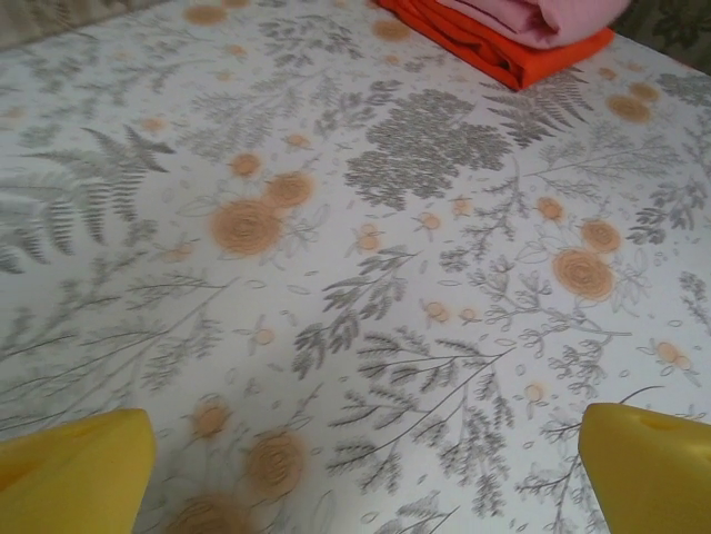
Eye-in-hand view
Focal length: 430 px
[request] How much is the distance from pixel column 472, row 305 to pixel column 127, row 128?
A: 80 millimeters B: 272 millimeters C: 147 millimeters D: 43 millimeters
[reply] B
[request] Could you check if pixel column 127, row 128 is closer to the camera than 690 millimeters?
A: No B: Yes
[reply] B
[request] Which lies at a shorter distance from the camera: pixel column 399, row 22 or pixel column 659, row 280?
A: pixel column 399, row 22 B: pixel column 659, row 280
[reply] B
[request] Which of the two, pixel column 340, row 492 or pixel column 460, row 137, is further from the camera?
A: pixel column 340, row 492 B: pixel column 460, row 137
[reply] B
